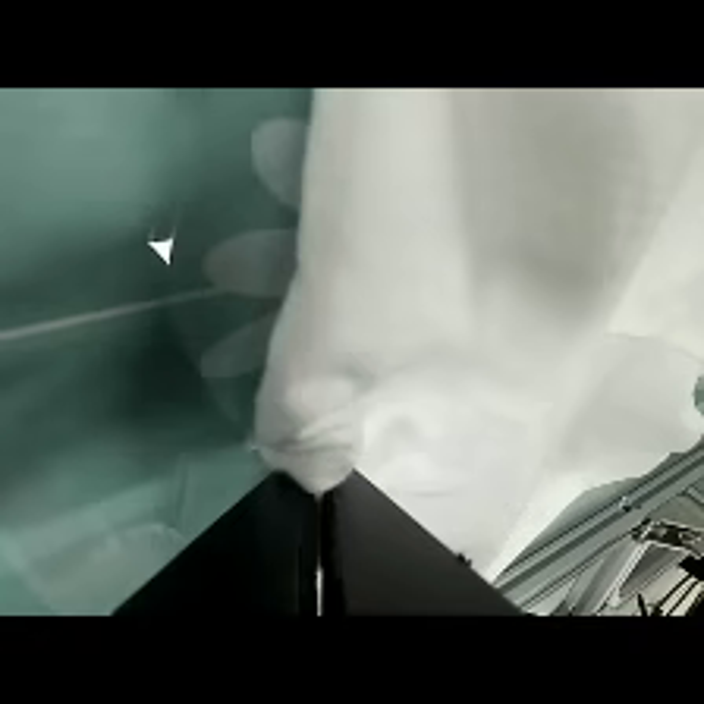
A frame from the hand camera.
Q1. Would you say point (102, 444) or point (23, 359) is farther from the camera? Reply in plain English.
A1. Point (102, 444), it's more distant.

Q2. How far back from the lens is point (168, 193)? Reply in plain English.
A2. It's 11.3 centimetres away.

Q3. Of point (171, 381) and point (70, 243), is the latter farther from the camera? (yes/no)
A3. no

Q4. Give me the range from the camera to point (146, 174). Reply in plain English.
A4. It's 10.9 centimetres away.

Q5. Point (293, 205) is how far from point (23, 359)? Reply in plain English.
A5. It comes to 5.0 centimetres.

